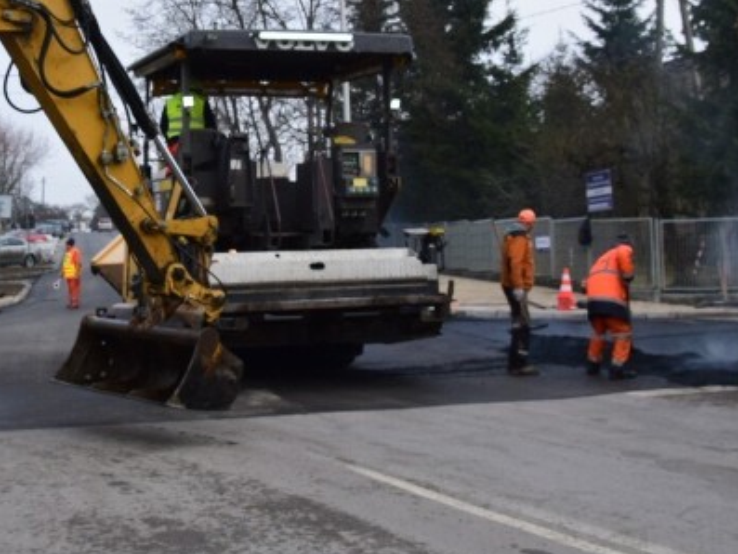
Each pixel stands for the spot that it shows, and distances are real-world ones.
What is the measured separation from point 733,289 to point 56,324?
12.7 m

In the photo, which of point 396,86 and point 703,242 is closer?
point 396,86

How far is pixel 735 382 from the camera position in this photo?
12.8 meters

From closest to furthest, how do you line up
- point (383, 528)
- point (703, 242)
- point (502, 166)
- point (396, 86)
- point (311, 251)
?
point (383, 528) < point (311, 251) < point (396, 86) < point (703, 242) < point (502, 166)

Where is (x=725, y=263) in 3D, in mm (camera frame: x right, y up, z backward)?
(6644, 292, -24776)

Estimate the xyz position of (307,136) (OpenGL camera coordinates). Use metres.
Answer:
(-0.63, 1.45, -13.05)

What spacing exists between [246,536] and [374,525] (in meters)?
0.69

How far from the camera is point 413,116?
4098 centimetres

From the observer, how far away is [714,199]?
88.7ft

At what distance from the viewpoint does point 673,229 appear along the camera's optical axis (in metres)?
24.9

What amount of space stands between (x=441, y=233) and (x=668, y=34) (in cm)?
2500

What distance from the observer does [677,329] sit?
18.3 m

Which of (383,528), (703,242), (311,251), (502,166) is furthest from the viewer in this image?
(502,166)

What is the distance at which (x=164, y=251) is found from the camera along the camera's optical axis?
9.90 metres

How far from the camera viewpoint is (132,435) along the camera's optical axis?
930 cm

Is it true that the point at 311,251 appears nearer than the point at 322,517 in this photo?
No

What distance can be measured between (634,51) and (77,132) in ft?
121

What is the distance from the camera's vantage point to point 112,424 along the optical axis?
9844mm

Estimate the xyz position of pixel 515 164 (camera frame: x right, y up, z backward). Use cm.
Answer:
(447, 348, -3955)

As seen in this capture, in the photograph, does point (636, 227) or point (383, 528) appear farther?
point (636, 227)

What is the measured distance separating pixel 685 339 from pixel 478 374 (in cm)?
449

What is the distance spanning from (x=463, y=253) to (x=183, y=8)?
11.4m

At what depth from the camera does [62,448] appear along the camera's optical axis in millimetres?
8726
